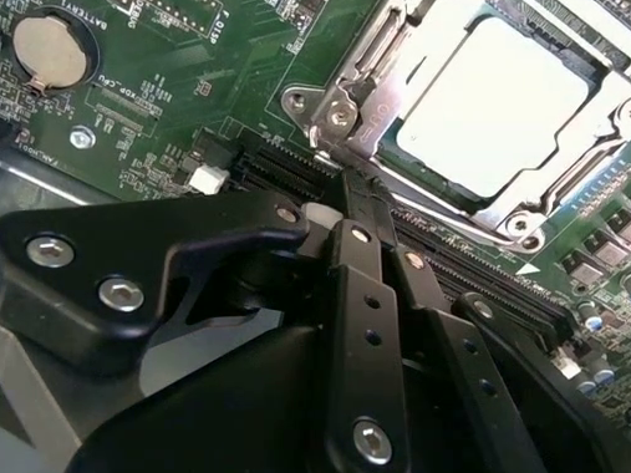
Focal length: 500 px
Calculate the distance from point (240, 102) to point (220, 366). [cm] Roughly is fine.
Approx. 10 cm.
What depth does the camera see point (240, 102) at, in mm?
Approx. 147 mm.
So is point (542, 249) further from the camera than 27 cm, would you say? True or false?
False.
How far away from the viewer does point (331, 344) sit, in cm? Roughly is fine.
Approx. 8 cm.
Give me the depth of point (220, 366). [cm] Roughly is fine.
Approx. 7 cm.
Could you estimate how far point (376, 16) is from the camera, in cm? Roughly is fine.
Approx. 13 cm.
